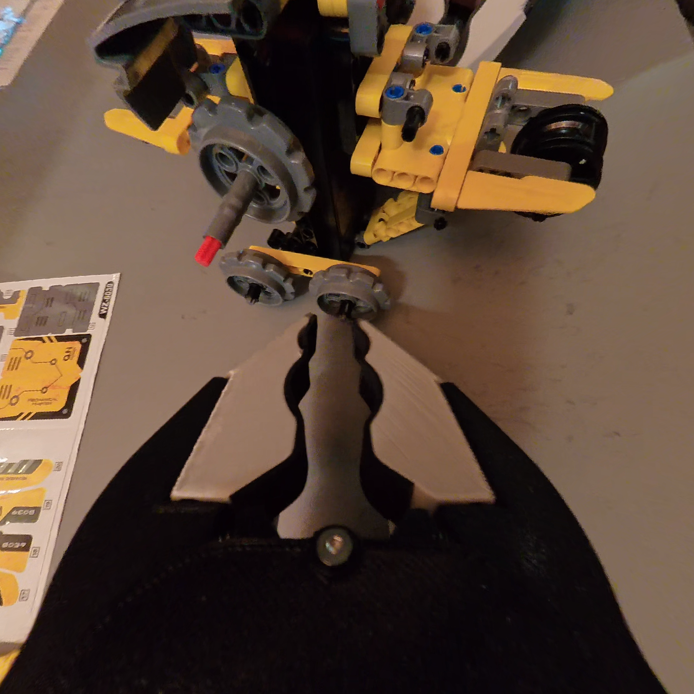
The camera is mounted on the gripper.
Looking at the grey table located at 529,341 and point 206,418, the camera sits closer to point 206,418.
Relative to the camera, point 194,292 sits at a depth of 7.4in.
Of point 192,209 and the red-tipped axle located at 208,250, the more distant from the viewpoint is point 192,209.
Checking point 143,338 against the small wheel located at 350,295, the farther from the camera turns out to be point 143,338.
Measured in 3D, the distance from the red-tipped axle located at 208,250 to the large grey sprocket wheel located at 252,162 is 1.2in.
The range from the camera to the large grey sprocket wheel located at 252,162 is 3.9in.
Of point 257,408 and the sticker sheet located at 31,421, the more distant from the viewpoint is the sticker sheet located at 31,421.
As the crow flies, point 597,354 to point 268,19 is 7.0in.
